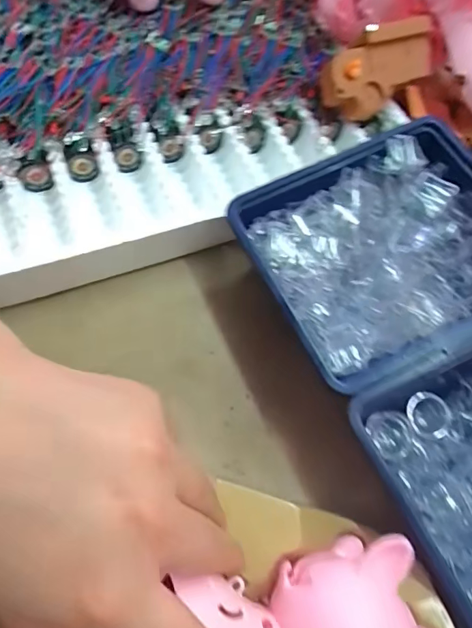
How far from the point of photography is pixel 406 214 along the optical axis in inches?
11.44

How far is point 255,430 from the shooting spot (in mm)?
273

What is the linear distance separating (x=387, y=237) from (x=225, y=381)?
0.143 meters

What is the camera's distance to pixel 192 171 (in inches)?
12.99

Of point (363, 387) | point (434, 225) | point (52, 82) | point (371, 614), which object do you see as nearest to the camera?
point (371, 614)

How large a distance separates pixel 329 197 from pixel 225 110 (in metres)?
0.125

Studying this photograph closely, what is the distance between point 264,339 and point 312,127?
0.594 feet

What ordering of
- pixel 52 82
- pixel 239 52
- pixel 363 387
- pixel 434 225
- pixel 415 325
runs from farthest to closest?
pixel 239 52 → pixel 52 82 → pixel 434 225 → pixel 415 325 → pixel 363 387

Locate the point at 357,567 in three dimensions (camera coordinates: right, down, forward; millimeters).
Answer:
(49, 103, 176)

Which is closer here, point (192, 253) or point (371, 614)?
point (371, 614)

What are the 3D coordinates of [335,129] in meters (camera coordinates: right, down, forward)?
(0.082, -0.152, 0.357)

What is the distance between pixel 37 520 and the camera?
11.6 cm

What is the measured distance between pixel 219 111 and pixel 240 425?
0.791ft

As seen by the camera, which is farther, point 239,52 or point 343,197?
point 239,52

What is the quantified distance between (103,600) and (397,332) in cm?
20.9

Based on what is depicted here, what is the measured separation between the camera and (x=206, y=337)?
11.50 inches

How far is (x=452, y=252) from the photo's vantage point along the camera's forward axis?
0.939 ft

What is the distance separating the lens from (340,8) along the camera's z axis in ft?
1.181

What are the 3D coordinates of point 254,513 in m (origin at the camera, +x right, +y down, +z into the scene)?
(0.009, 0.095, 0.205)

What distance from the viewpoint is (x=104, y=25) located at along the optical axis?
0.341 metres

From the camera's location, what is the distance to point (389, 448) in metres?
0.239

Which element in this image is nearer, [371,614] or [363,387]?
[371,614]

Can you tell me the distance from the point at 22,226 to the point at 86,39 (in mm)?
164
